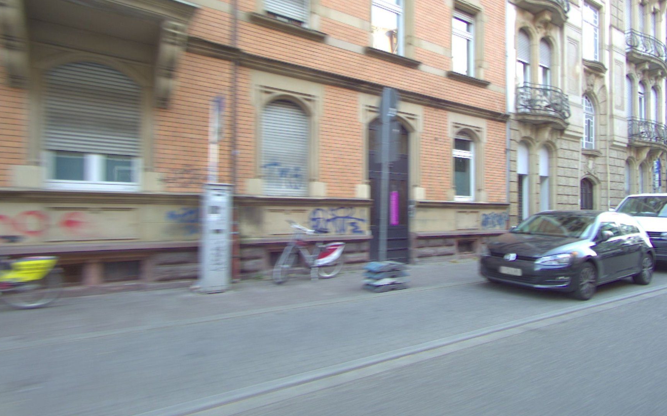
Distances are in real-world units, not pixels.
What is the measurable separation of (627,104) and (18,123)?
21.5 metres

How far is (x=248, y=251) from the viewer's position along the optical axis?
7.24 metres

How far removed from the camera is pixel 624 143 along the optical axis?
54.6 feet

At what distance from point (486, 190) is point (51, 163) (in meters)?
10.6

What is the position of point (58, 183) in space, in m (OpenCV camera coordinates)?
(-4.25, -0.37, 5.75)

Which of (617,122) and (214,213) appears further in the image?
(617,122)

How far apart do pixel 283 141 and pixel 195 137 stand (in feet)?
6.28

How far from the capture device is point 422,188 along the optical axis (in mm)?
9908

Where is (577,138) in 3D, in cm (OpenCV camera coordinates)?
(962, -263, 1514)

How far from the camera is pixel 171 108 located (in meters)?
6.37

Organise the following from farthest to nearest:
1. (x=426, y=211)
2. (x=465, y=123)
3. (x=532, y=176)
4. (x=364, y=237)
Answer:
1. (x=532, y=176)
2. (x=465, y=123)
3. (x=426, y=211)
4. (x=364, y=237)

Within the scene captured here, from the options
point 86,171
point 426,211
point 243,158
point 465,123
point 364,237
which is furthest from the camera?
point 465,123

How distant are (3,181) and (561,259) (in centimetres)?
851

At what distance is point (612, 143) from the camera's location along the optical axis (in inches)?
620

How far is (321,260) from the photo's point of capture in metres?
7.52

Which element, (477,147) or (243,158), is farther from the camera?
(477,147)

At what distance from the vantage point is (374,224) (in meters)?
9.19

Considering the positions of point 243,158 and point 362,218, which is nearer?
point 243,158

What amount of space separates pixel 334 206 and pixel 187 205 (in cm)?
317

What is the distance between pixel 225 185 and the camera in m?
6.29

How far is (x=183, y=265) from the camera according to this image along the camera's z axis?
645cm

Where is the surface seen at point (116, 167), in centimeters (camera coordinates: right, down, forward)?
(-370, -65, 635)

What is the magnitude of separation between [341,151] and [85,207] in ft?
16.4
